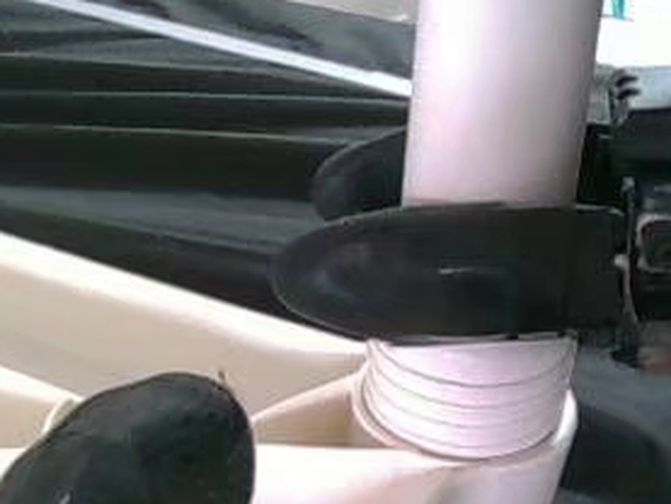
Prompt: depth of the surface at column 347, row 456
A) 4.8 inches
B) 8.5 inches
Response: B) 8.5 inches

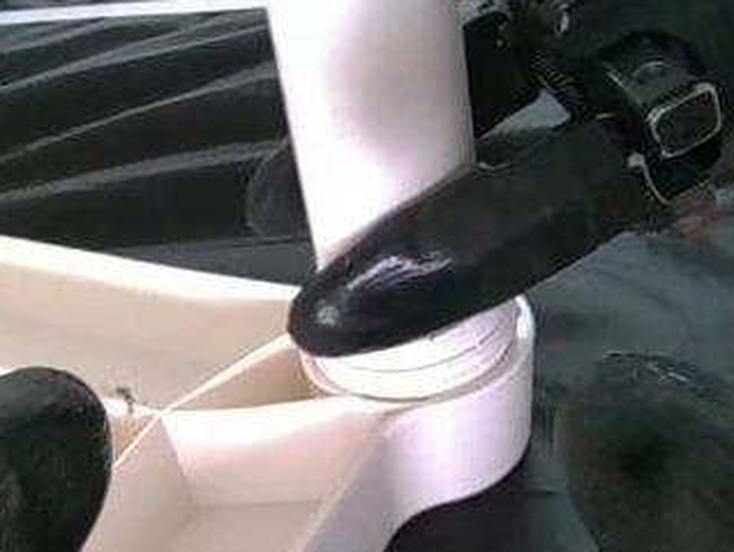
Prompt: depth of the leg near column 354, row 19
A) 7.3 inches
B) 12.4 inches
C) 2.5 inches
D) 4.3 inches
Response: A) 7.3 inches

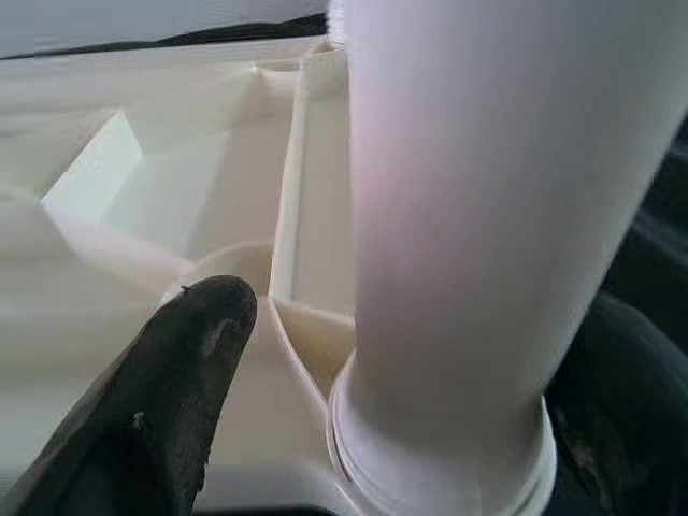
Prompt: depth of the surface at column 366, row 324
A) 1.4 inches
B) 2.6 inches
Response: B) 2.6 inches

